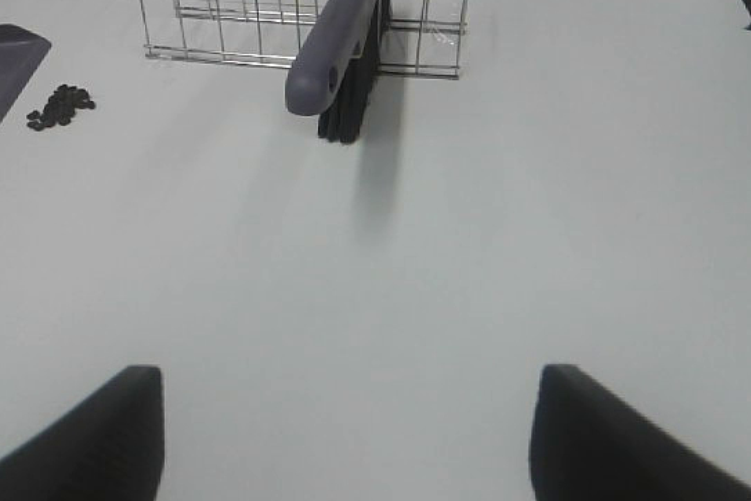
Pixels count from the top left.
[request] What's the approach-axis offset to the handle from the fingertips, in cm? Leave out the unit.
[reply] 36.4
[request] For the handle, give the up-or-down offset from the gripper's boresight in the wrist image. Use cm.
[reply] 3.2 up
